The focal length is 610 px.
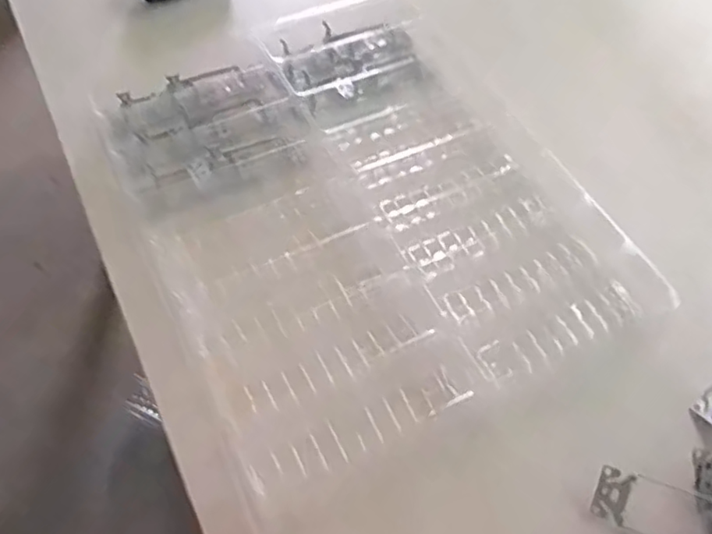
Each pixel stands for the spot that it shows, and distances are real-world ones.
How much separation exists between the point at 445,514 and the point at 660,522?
13.2 cm

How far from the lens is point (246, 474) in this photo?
0.396m

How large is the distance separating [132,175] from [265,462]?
0.881 ft

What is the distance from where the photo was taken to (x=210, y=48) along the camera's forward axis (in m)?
0.652

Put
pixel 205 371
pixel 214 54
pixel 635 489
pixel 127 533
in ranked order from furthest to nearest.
pixel 127 533 > pixel 214 54 > pixel 205 371 > pixel 635 489

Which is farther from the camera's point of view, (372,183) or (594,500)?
(372,183)

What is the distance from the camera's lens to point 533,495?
1.278 feet

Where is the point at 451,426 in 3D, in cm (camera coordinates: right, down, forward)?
(6.6, 11.1, 41.5)

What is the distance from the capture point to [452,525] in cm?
38.9

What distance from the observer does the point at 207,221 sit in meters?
0.500

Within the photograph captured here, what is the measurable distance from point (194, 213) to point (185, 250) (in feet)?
0.115

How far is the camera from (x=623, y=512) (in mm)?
374

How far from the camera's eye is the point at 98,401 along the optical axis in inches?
47.84

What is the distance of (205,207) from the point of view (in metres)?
0.506

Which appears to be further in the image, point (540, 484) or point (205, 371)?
point (205, 371)

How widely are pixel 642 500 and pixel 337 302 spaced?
0.246 m

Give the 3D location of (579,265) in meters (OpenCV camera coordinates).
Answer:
(0.174, -0.001, 0.474)

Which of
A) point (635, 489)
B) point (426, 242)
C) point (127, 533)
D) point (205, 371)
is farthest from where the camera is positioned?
point (127, 533)

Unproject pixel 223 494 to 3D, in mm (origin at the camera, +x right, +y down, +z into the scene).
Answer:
(-87, 150, 390)

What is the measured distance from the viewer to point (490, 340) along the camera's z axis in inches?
17.54

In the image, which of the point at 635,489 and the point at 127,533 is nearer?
the point at 635,489

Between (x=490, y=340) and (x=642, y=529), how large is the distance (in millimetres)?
155

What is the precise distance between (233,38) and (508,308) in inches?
16.43
